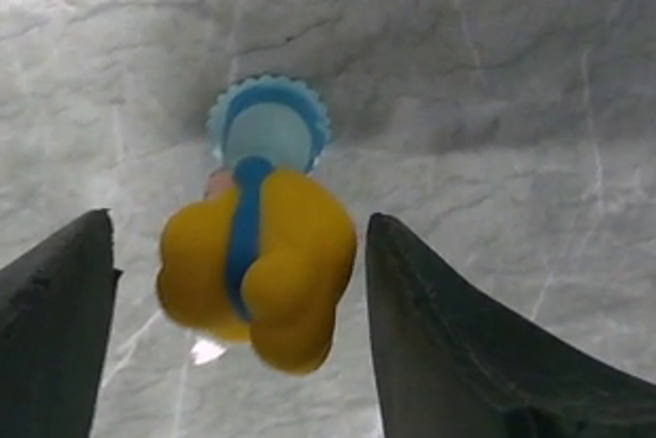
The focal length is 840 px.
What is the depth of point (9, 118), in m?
0.170
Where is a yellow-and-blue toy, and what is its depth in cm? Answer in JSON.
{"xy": [257, 258], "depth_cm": 12.4}
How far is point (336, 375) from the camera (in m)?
0.204
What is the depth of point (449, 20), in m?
0.152
